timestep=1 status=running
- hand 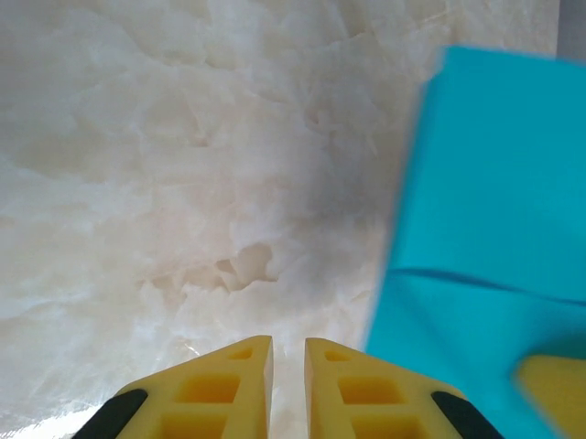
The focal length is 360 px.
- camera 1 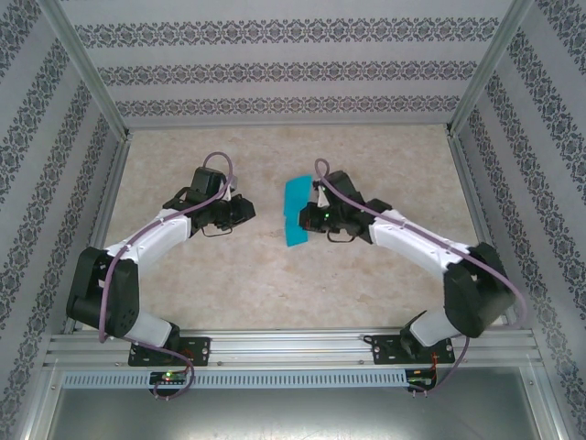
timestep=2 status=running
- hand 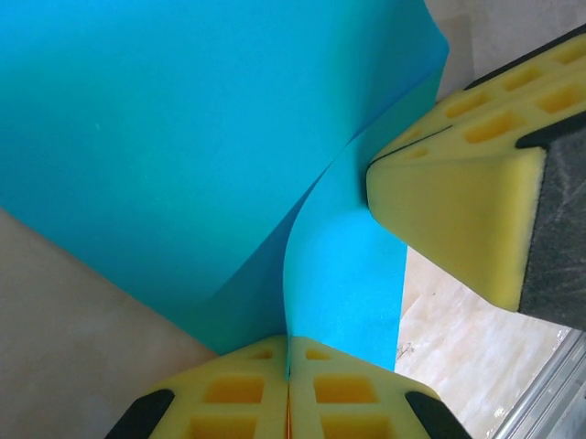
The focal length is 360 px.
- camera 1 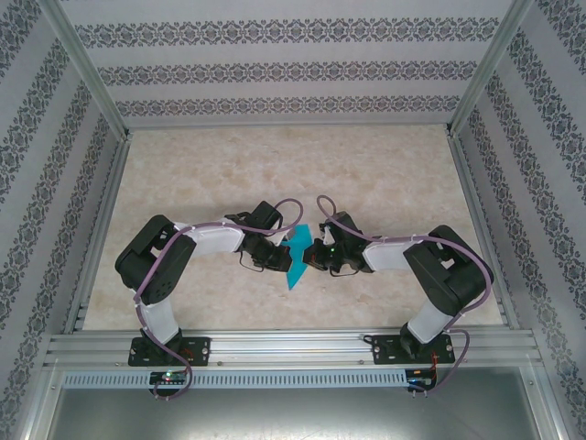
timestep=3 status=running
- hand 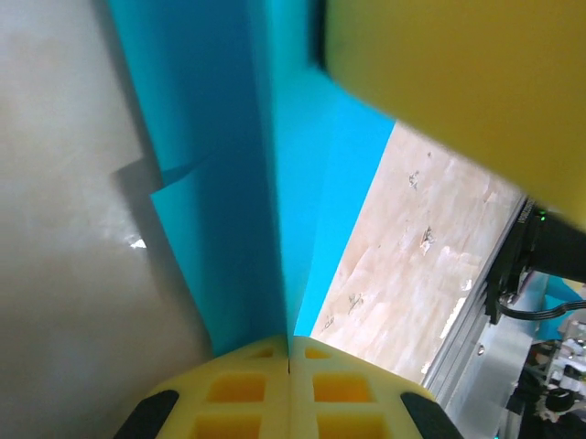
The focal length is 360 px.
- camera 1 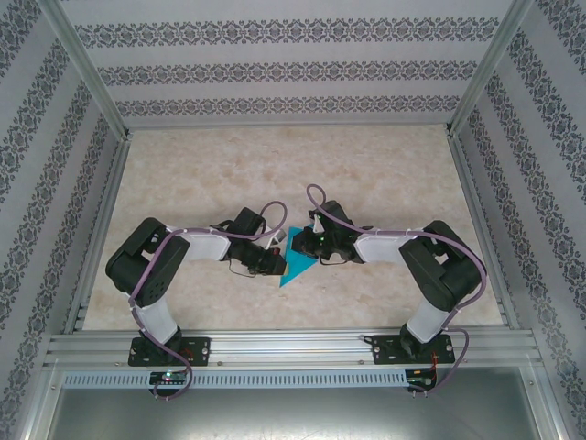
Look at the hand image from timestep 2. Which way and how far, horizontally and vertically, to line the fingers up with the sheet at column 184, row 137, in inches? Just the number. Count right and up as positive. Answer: (-0.8, 2.2)
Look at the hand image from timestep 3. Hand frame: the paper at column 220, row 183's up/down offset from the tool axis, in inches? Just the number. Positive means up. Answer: 1.9
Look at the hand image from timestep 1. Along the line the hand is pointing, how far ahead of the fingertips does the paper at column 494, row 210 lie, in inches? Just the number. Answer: 2.8
